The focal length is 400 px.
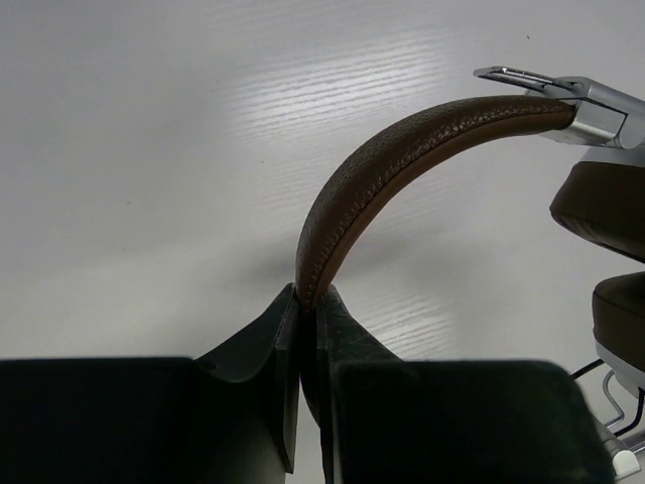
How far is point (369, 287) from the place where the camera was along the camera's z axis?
290 millimetres

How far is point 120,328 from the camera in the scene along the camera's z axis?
25.8cm

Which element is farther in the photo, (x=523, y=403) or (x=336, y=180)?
(x=336, y=180)

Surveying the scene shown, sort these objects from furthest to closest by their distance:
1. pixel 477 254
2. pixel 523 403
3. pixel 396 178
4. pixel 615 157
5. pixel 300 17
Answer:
pixel 477 254 > pixel 300 17 > pixel 615 157 > pixel 396 178 > pixel 523 403

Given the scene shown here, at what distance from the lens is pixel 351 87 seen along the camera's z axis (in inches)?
10.81

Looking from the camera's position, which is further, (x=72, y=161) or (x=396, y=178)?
(x=72, y=161)

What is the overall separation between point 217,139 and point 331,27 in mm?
110

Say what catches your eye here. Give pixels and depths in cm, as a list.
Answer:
- brown headband (403, 151): 11.4 cm
- silver bracket (595, 101): 11.8 cm

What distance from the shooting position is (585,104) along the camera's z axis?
0.385 ft

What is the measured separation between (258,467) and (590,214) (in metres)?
0.147

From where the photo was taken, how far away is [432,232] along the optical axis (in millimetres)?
296

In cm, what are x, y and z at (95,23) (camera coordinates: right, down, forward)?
(-14.2, -13.8, 24.0)

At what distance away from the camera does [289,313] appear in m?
0.110

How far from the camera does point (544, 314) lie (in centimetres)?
32.2

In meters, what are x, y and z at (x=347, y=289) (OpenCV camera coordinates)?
(0.016, 0.031, 0.287)

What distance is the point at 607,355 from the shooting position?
0.160 m

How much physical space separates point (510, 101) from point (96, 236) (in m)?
0.245

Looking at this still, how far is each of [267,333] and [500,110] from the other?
93 millimetres
